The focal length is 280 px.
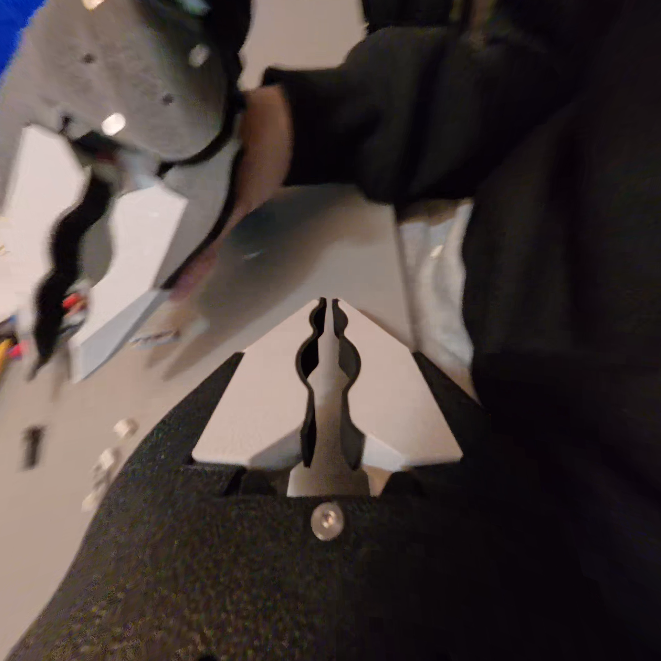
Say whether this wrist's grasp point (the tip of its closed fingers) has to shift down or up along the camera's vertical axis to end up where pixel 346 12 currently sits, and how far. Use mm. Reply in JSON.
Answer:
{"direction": "up", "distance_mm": 345}

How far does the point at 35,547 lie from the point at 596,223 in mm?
314

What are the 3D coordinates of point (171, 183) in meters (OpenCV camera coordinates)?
(-0.067, -0.062, 0.117)

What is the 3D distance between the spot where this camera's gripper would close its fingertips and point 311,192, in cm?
11.7

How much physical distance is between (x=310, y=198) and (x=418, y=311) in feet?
0.41

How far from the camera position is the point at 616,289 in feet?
0.34

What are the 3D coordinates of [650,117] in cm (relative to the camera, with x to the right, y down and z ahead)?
(11.4, -7.6, 9.8)

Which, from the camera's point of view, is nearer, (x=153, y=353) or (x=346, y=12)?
(x=153, y=353)

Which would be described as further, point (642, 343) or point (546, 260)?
point (546, 260)

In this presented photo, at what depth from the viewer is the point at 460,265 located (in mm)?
178

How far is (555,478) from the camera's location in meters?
0.12

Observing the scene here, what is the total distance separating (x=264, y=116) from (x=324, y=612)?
0.19 meters

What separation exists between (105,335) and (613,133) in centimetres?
23.1

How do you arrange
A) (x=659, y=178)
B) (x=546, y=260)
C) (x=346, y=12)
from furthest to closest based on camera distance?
1. (x=346, y=12)
2. (x=546, y=260)
3. (x=659, y=178)

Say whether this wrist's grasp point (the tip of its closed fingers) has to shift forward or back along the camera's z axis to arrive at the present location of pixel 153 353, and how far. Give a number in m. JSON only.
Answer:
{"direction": "forward", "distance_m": 0.034}

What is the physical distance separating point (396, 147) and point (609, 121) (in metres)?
0.10

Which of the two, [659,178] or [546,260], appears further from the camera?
[546,260]

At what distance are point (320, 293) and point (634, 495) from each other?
166 millimetres

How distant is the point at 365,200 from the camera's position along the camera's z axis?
0.681 feet

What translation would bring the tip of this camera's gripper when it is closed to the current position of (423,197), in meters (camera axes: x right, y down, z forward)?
(0.067, -0.081, 0.047)

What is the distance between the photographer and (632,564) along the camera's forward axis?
0.10 m

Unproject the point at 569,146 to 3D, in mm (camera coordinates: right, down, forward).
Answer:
(116, -90, 135)

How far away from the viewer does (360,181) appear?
19.5 cm

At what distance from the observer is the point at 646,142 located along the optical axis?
0.10 meters

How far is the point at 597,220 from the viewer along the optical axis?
11.1cm

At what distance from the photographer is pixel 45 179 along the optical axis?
11.3 cm

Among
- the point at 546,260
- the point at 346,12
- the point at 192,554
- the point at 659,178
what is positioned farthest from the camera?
the point at 346,12
